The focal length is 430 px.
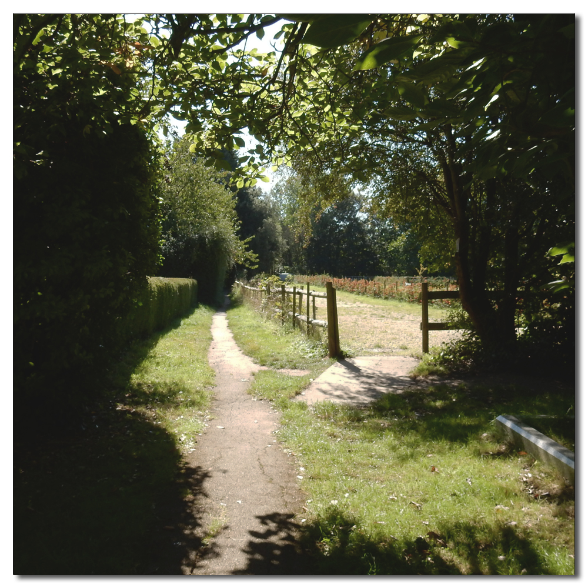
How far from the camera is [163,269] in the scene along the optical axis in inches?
931

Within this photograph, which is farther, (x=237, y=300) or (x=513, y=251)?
(x=237, y=300)

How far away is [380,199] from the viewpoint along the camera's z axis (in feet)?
30.6

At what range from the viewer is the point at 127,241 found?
191 inches

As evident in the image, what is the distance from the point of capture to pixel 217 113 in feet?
15.2

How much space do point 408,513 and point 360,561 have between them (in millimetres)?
665

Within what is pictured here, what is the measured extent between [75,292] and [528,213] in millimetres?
6549

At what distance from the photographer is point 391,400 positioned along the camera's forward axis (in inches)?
251

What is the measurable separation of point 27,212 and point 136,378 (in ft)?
13.4

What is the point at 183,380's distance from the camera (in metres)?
7.57

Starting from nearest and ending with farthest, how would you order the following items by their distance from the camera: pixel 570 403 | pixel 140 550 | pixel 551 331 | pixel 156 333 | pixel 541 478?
pixel 140 550
pixel 541 478
pixel 570 403
pixel 551 331
pixel 156 333

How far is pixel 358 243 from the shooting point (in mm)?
46844

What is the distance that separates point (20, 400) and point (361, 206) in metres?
10.2

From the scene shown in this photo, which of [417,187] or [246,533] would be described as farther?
[417,187]

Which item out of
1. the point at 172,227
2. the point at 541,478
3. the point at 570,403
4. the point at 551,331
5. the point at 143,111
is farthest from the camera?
the point at 172,227

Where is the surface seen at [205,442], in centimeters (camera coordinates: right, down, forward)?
(-104, 175, 505)

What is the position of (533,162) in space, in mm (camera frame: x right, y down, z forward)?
(1235, -679, 2219)

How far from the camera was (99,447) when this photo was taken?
4477 millimetres

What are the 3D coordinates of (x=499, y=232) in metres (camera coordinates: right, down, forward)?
(3.78, -1.13, 7.90)

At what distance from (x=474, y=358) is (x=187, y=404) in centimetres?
528

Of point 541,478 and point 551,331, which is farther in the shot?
point 551,331

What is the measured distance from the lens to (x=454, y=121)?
229 cm

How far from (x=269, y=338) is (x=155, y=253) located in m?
7.01
